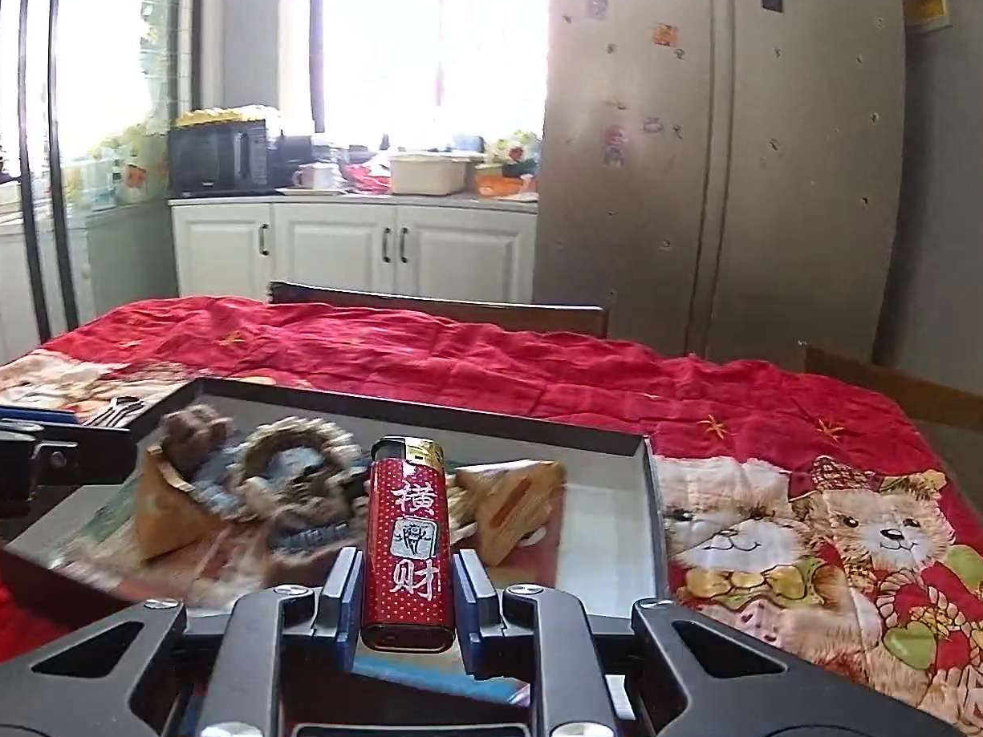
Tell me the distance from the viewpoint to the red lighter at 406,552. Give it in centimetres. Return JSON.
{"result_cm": 13.5}
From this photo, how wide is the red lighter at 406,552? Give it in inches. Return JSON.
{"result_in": 0.8}
